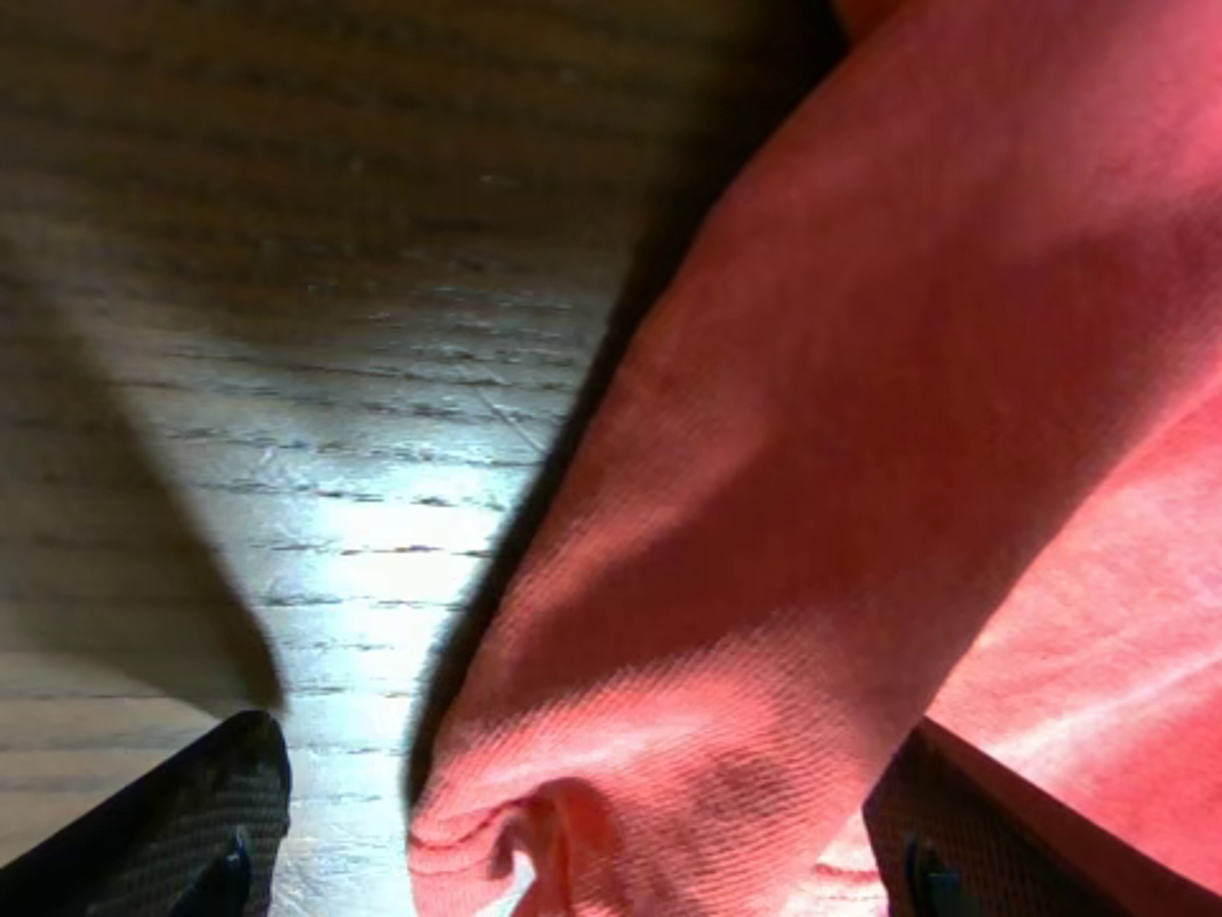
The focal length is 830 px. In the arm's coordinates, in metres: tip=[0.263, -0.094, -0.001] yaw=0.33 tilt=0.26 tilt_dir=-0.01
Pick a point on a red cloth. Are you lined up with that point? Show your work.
Red cloth: at (994, 408)
Going straight down, the gripper lands at: (569, 752)
Gap right in the image: about 0.039 m
Gap up in the image: about 0.043 m
Image right, in the arm's axes = (cos(yaw), sin(yaw)) = (cos(0.33), sin(0.33)) = (0.946, 0.324)
Image up, in the arm's axes = (-sin(yaw), cos(yaw)) = (-0.324, 0.946)
Move = gap right * image right + gap up * image up = 0.039 * (0.946, 0.324) + 0.043 * (-0.324, 0.946) = (0.023, 0.053) m
Target = tip + move = (0.263, -0.094) + (0.023, 0.053) = (0.286, -0.041) m
Length of the move = sqrt(0.023^2 + 0.053^2) = 0.058 m
Lined up (within 0.02 m)? 0.058 >= 0.02, so no
